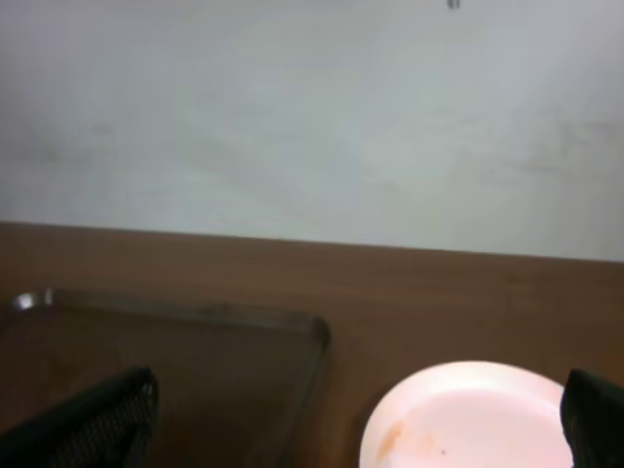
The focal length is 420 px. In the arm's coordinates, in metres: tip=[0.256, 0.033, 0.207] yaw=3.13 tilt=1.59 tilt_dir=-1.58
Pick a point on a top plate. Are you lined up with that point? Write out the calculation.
Top plate: at (479, 416)
Going straight down, the gripper lands: below the image
Gap right in the image ~ 0.092 m
Gap up in the image ~ 0.177 m
Image right, in the arm's axes = (cos(yaw), sin(yaw)) = (cos(3.13), sin(3.13)) = (-1.000, 0.012)
Image up, in the arm's axes = (-sin(yaw), cos(yaw)) = (-0.012, -1.000)
Move = gap right * image right + gap up * image up = 0.092 * (-1.000, 0.012) + 0.177 * (-0.012, -1.000) = (-0.094, -0.176) m
Target = tip + move = (0.256, 0.033) + (-0.094, -0.176) = (0.162, -0.143) m
Length of the move = sqrt((-0.094)**2 + (-0.176)**2) = 0.200 m
Lined up (within 0.02 m)? 0.200 >= 0.02, so no
